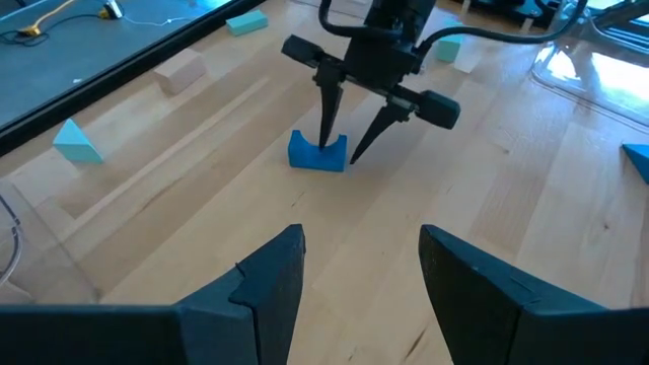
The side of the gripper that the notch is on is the left.
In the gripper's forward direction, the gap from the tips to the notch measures 10.3 in.
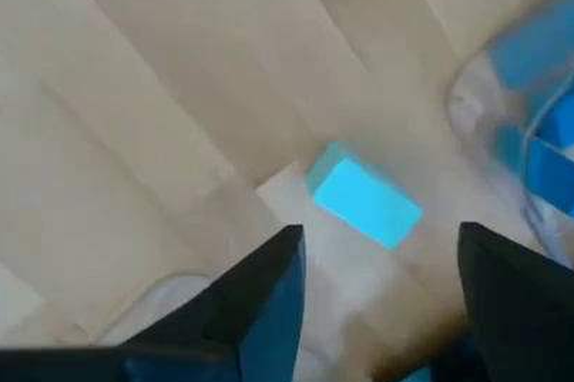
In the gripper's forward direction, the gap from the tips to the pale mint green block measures 5.3 in.
